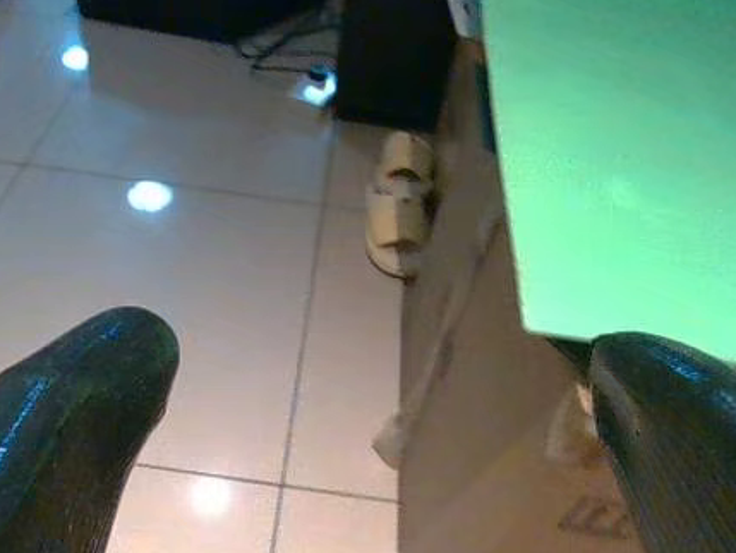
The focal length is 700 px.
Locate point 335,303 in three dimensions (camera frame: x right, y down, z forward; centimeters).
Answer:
(-5.1, 4.2, 107.0)

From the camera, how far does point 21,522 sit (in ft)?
0.196

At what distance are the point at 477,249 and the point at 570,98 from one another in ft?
0.578

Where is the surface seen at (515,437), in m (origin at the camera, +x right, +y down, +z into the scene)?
(0.100, 0.110, 0.483)

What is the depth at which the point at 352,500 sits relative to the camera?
0.870 meters

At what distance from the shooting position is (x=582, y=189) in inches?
16.90

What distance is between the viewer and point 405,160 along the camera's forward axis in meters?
1.212

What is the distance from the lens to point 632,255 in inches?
15.62

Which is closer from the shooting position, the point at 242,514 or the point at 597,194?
the point at 597,194

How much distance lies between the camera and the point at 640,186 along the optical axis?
44.1cm

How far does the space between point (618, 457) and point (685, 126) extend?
0.462 metres

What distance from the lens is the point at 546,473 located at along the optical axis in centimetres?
43.2

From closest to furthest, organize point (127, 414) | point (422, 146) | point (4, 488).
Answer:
point (4, 488)
point (127, 414)
point (422, 146)

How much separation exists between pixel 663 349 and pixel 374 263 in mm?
1034

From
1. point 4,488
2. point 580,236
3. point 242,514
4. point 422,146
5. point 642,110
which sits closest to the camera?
point 4,488

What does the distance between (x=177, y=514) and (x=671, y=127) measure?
668 millimetres

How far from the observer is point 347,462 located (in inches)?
35.49

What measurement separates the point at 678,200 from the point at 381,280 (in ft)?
2.296

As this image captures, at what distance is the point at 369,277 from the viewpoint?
1117 mm

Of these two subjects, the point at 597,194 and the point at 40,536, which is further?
the point at 597,194

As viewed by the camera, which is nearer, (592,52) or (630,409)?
(630,409)

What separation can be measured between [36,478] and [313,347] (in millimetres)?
952

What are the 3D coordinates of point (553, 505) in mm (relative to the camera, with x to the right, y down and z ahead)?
(115, 144, 445)
